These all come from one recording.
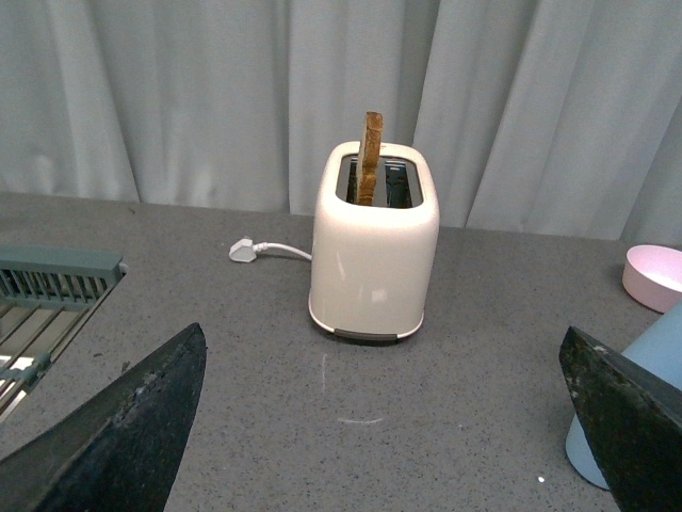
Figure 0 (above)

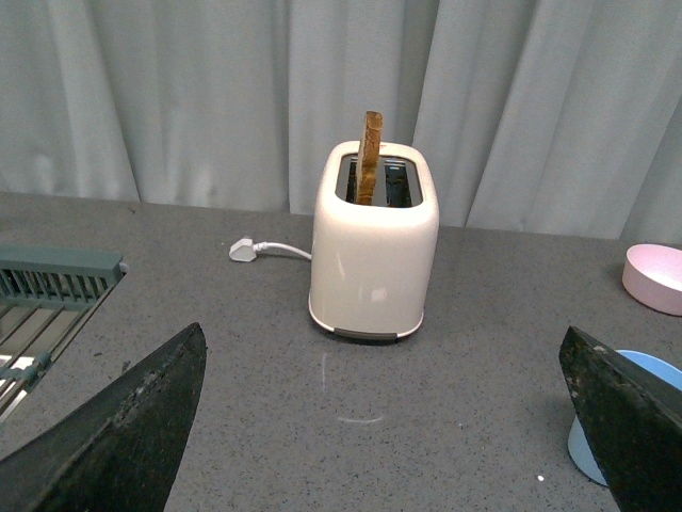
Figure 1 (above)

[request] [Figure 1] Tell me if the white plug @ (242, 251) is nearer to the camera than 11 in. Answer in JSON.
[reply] {"value": false}
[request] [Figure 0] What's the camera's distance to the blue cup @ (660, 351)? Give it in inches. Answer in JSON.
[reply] {"value_in": 11.9}
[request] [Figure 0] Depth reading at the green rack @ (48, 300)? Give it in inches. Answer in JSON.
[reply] {"value_in": 23.2}
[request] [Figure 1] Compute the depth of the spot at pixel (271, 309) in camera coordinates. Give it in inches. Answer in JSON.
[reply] {"value_in": 20.8}
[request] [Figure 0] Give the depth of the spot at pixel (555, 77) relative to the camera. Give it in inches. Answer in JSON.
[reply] {"value_in": 22.6}
